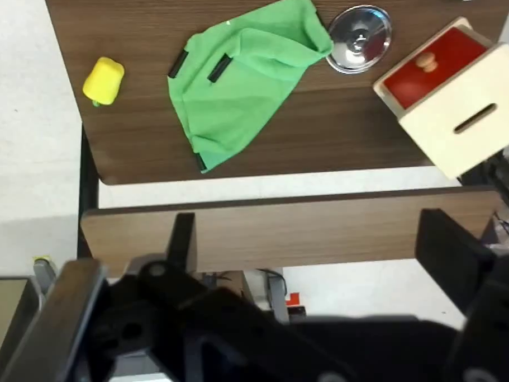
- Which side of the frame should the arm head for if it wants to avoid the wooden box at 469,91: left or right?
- left
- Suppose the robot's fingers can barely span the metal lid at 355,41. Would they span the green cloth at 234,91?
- no
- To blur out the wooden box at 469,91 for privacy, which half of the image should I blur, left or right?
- right
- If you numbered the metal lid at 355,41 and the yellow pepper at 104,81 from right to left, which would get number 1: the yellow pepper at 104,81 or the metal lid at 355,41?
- the metal lid
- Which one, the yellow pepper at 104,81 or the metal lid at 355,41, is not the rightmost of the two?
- the yellow pepper
